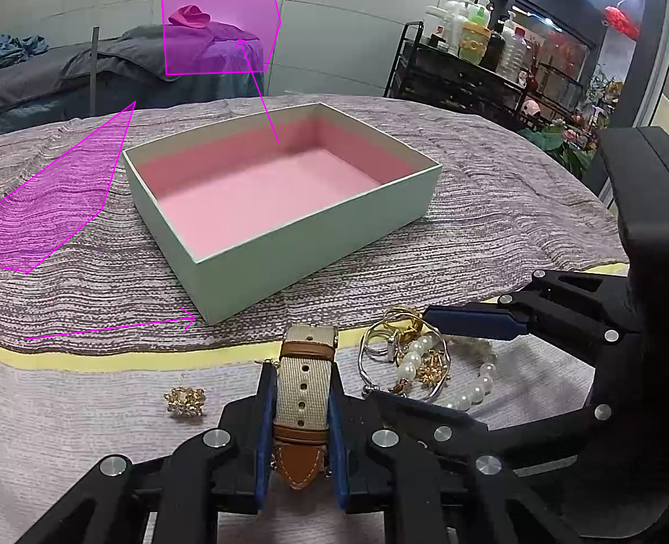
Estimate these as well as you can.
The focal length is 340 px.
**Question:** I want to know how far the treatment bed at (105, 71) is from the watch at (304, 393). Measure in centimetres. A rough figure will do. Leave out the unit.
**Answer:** 90

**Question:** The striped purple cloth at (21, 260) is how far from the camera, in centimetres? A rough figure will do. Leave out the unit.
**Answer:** 16

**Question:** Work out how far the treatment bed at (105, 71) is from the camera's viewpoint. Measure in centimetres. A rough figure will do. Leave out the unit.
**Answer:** 58

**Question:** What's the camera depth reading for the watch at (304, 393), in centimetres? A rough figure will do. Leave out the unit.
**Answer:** 10

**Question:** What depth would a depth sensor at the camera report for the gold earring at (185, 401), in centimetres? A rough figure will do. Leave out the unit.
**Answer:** 13

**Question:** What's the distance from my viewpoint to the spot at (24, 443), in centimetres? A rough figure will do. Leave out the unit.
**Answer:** 9

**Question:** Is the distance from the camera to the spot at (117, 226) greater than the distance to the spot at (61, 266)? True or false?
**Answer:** True.

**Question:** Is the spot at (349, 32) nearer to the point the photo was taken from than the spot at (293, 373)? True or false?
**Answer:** False.

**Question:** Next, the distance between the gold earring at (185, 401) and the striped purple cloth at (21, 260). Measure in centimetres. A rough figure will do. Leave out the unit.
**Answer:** 17

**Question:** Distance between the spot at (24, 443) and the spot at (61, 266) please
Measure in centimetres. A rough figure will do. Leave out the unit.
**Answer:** 12

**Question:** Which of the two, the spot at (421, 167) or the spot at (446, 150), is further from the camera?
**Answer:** spot at (446, 150)

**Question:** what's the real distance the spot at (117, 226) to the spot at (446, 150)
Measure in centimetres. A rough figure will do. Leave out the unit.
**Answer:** 37

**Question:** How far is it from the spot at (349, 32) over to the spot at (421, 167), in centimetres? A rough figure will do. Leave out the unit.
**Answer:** 122

